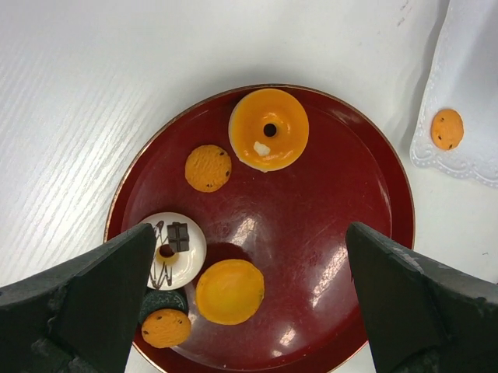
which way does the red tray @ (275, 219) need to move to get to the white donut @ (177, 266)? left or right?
left
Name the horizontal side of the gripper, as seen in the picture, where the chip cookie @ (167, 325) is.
left
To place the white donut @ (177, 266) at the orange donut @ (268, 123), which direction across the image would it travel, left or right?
right
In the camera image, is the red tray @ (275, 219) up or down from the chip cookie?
up
